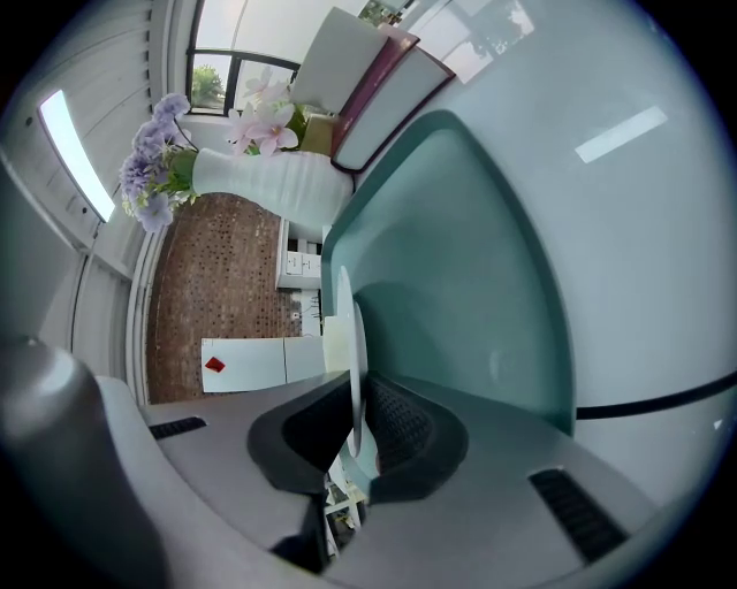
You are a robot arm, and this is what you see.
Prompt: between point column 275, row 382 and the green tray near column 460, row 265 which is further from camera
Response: point column 275, row 382

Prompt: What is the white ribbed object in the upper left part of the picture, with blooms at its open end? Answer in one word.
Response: Vase

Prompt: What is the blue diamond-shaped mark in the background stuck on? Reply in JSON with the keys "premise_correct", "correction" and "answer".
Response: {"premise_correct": false, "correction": "the diamond-shaped mark is red, not blue", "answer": "a tall white appliance or cabinet"}

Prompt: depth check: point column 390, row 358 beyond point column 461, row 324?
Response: Yep

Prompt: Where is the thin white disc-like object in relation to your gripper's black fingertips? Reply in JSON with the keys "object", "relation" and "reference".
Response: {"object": "thin white disc-like object", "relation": "between", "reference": "black gripper fingertips"}

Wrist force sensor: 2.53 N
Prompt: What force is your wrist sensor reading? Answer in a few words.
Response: 2.53 N

